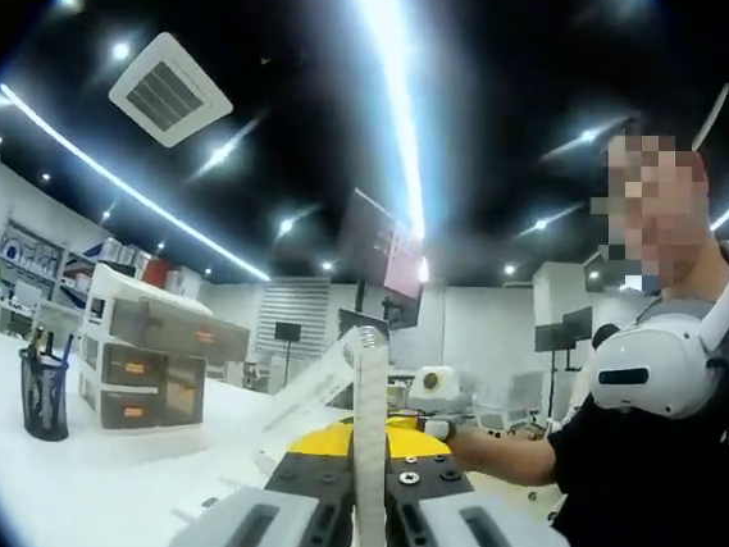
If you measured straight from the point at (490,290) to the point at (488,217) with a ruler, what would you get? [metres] 1.959 metres
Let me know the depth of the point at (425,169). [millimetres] 2593 millimetres
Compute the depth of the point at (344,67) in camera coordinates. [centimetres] 158.9 centimetres
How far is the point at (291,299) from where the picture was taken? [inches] 211.5 inches
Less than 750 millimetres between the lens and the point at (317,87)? Nope
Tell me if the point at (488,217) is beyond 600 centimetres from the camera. Nope
